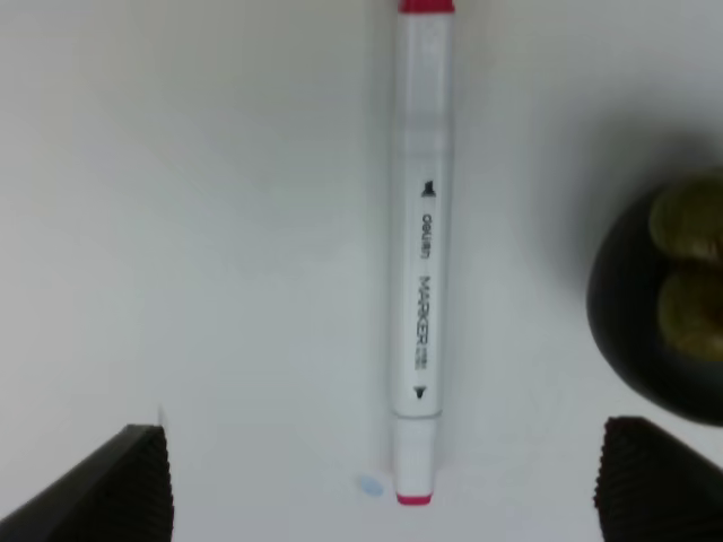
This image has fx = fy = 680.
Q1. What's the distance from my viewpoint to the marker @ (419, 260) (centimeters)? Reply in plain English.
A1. It's about 17.7 centimetres away.

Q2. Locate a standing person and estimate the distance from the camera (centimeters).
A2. No standing person in view, so I can't say.

